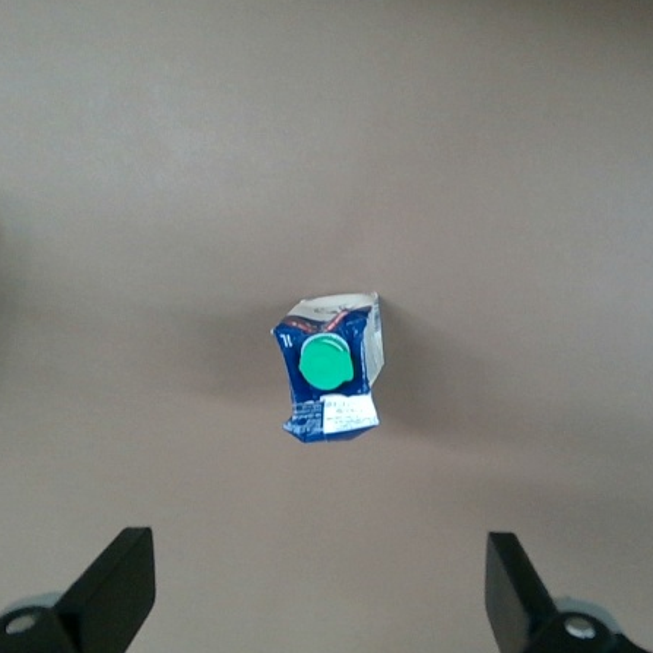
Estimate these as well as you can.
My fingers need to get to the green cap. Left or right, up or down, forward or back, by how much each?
left: 1.1 centimeters, then up: 2.2 centimeters, then forward: 18.6 centimeters
